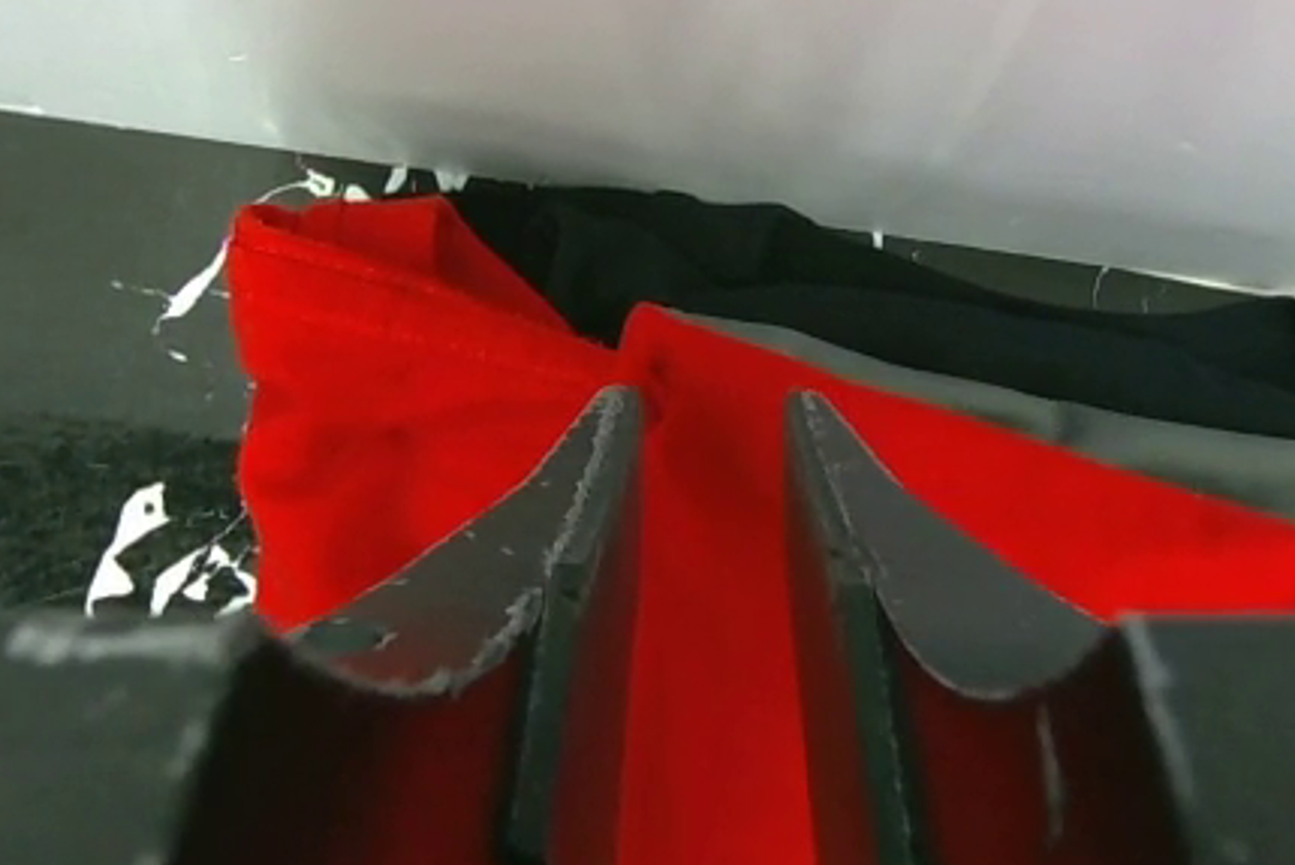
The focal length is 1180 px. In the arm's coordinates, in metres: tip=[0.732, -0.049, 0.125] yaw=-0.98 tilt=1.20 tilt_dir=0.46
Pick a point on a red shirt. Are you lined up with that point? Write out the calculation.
Red shirt: pixel (396, 405)
Spot straight below the gripper: (558, 507)
Error right in the image ≈ -0.037 m
Error up in the image ≈ 0.008 m
Image right, in the arm's axes = (cos(yaw), sin(yaw)) = (cos(-0.98), sin(-0.98)) = (0.557, -0.830)
Image up, in the arm's axes = (-sin(yaw), cos(yaw)) = (0.830, 0.557)
Move = error right × image right + error up × image up = -0.037 × (0.557, -0.830) + 0.008 × (0.830, 0.557) = (-0.014, 0.035) m
Goal = tip + move = (0.732, -0.049) + (-0.014, 0.035) = (0.718, -0.014) m
Length of the move = √((-0.014)² + 0.035²) = 0.038 m
Lined up (within 0.02 m)? 0.038 ≥ 0.02, so no
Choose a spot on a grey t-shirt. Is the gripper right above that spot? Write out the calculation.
Grey t-shirt: pixel (1287, 471)
Spot straight below the gripper: (558, 507)
Error right in the image ≈ 0.143 m
Error up in the image ≈ 0.007 m
Image right, in the arm's axes = (cos(yaw), sin(yaw)) = (cos(-0.98), sin(-0.98)) = (0.557, -0.830)
Image up, in the arm's axes = (-sin(yaw), cos(yaw)) = (0.830, 0.557)
Move = error right × image right + error up × image up = 0.143 × (0.557, -0.830) + 0.007 × (0.830, 0.557) = (0.085, -0.115) m
Goal = tip + move = (0.732, -0.049) + (0.085, -0.115) = (0.817, -0.164) m
Length of the move = √(0.085² + (-0.115)²) = 0.143 m
Lined up (within 0.02 m)? 0.143 ≥ 0.02, so no
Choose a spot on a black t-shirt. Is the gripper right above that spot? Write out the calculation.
Black t-shirt: pixel (953, 320)
Spot straight below the gripper: (558, 507)
Error right in the image ≈ 0.074 m
Error up in the image ≈ 0.037 m
Image right, in the arm's axes = (cos(yaw), sin(yaw)) = (cos(-0.98), sin(-0.98)) = (0.557, -0.830)
Image up, in the arm's axes = (-sin(yaw), cos(yaw)) = (0.830, 0.557)
Move = error right × image right + error up × image up = 0.074 × (0.557, -0.830) + 0.037 × (0.830, 0.557) = (0.072, -0.041) m
Goal = tip + move = (0.732, -0.049) + (0.072, -0.041) = (0.804, -0.090) m
Length of the move = √(0.072² + (-0.041)²) = 0.083 m
Lined up (within 0.02 m)? 0.083 ≥ 0.02, so no
